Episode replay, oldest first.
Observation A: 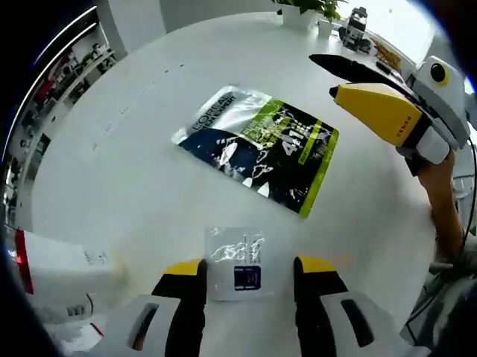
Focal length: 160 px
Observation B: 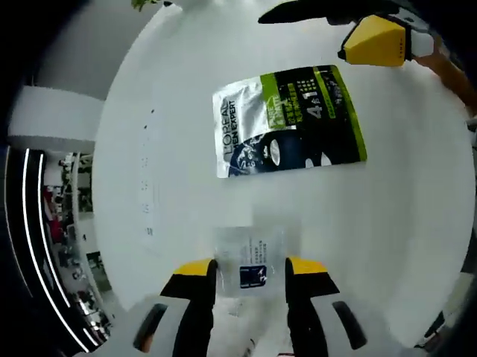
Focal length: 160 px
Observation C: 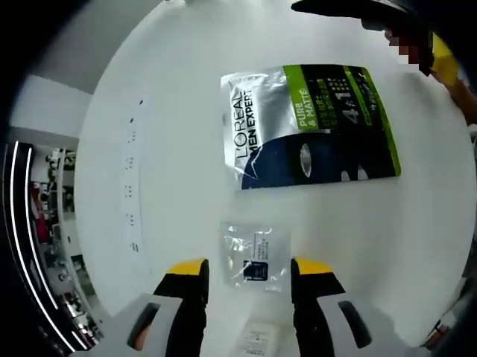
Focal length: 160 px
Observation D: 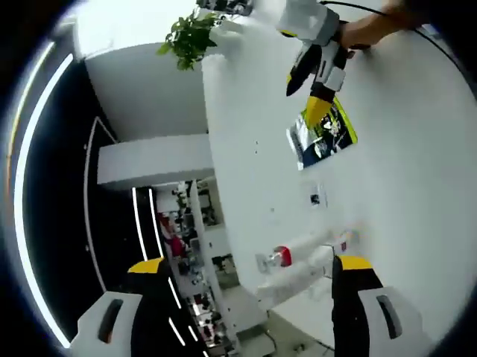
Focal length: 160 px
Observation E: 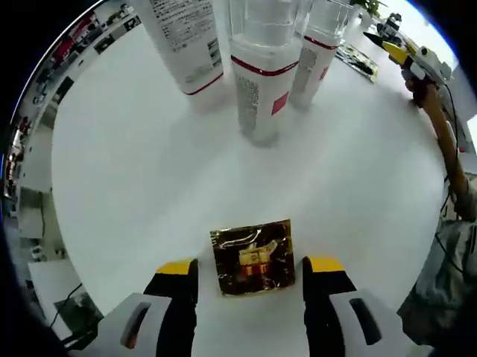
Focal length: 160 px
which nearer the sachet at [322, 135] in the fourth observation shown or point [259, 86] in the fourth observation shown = sachet at [322, 135] in the fourth observation shown
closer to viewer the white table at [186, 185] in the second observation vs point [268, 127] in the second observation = point [268, 127] in the second observation
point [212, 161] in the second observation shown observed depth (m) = 0.189
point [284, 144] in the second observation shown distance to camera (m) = 0.152
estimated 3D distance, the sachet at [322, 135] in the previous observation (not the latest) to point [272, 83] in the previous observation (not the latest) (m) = 0.240
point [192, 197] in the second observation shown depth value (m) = 0.202
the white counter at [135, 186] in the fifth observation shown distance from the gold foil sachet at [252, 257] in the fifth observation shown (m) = 0.131
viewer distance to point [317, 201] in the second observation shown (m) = 0.143
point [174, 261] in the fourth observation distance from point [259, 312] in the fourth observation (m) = 2.917
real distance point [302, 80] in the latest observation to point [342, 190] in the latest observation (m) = 0.105
